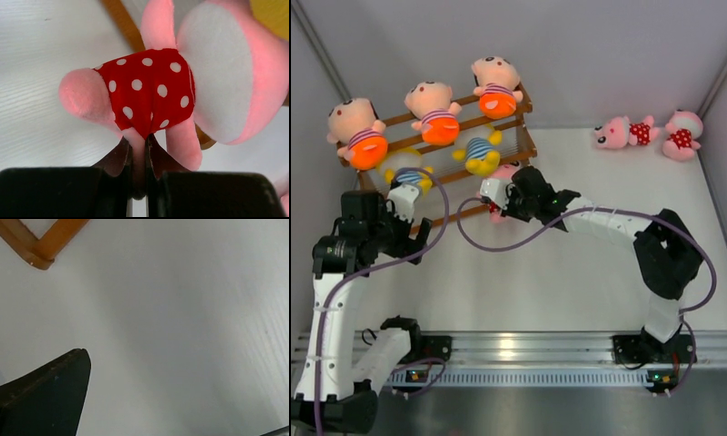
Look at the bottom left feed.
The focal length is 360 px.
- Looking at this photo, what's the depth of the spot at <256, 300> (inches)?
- 13.4 inches.
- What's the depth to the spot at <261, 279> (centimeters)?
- 33.5 centimeters from the camera.
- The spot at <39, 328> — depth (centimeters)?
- 39.7 centimeters or so.
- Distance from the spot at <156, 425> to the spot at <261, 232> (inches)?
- It's about 9.0 inches.
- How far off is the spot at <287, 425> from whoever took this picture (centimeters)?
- Depth: 35.9 centimeters.
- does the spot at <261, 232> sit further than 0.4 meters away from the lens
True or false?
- False
